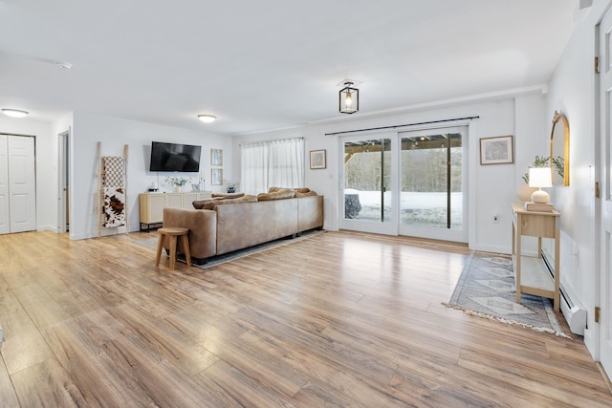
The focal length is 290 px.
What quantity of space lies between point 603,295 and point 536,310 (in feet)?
2.63

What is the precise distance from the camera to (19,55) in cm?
291

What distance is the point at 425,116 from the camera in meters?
4.95

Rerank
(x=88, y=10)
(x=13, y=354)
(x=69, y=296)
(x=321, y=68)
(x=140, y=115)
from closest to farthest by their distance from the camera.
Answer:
(x=13, y=354)
(x=88, y=10)
(x=69, y=296)
(x=321, y=68)
(x=140, y=115)

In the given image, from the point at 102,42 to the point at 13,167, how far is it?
5.17 metres

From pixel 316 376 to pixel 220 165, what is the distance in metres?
6.97

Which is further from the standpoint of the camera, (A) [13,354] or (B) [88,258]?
(B) [88,258]

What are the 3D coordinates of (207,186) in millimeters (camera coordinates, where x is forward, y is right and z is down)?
(7539, -2571, -452)

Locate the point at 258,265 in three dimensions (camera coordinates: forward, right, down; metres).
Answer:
(3.68, -0.61, 0.78)

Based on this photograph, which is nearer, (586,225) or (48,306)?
(586,225)

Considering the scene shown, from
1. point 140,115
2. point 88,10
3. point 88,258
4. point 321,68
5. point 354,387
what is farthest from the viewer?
point 140,115

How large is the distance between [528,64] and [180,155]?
643 cm

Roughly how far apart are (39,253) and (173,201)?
2510 mm

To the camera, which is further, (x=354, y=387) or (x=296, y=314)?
(x=296, y=314)

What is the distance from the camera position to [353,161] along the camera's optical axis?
19.7 ft

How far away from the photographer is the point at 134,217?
6.12m

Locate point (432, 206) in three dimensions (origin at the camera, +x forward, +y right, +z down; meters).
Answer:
(5.10, 2.25, 0.05)

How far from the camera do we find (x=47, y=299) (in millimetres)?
2594

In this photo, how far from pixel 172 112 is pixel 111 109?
1.01 m

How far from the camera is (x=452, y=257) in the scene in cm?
396

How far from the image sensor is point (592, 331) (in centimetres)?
175

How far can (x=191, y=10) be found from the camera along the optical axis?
215cm

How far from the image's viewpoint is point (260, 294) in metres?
2.71
